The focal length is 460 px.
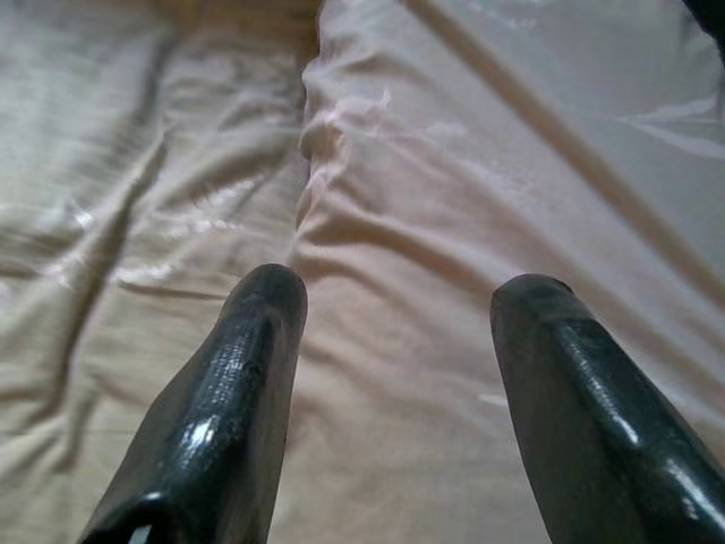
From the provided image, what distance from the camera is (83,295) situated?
30.0 centimetres

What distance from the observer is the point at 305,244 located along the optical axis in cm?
27.9

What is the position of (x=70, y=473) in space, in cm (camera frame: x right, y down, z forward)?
(-17.1, 11.4, 25.7)

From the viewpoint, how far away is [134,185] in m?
0.349

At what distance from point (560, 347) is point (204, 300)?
286 millimetres

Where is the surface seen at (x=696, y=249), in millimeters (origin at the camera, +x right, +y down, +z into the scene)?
(201, -15, 279)

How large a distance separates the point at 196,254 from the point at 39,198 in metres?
0.117

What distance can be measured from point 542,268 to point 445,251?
0.056m

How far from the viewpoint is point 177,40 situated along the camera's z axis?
0.438 m

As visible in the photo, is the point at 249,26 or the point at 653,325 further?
the point at 249,26

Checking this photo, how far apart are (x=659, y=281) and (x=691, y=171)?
12.1cm

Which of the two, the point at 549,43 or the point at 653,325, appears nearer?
the point at 653,325

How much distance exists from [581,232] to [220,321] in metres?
0.250

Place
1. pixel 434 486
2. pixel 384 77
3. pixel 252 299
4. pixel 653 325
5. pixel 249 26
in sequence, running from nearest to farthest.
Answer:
pixel 252 299, pixel 434 486, pixel 653 325, pixel 384 77, pixel 249 26

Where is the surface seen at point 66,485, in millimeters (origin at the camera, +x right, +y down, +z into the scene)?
(-171, 119, 254)

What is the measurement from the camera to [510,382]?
0.316 ft

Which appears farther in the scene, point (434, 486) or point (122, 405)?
point (122, 405)

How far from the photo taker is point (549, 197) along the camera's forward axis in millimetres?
286

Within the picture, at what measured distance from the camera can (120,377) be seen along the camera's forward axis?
285mm

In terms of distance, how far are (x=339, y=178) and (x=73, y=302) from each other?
0.634 ft

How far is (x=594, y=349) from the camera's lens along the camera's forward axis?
0.070 metres

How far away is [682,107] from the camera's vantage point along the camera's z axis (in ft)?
1.195

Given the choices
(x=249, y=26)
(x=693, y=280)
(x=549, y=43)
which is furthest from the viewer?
(x=249, y=26)
